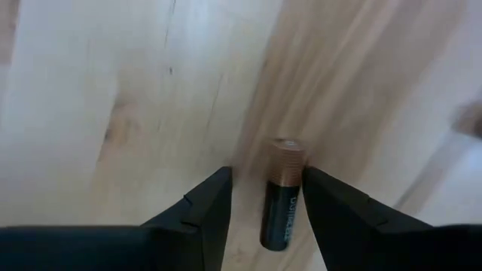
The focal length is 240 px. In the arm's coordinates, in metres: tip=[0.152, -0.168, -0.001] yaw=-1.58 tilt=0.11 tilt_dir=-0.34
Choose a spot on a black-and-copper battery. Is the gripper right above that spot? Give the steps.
Black-and-copper battery: at (287, 164)
Going straight down, the gripper lands at: (265, 180)
Offset right in the picture ~ 0.008 m
Offset up in the picture ~ 0.009 m
Picture right, in the arm's axes = (cos(yaw), sin(yaw)) = (cos(-1.58), sin(-1.58)) = (-0.009, -1.000)
Picture up, in the arm's axes = (-sin(yaw), cos(yaw)) = (1.000, -0.009)
Move = offset right * picture right + offset up * picture up = 0.008 * (-0.009, -1.000) + 0.009 * (1.000, -0.009) = (0.009, -0.008) m
Target = tip + move = (0.152, -0.168) + (0.009, -0.008) = (0.161, -0.176) m
Distance to move = sqrt(0.009**2 + (-0.008)**2) = 0.012 m
Lined up (within 0.02 m)? 0.012 < 0.02, so yes
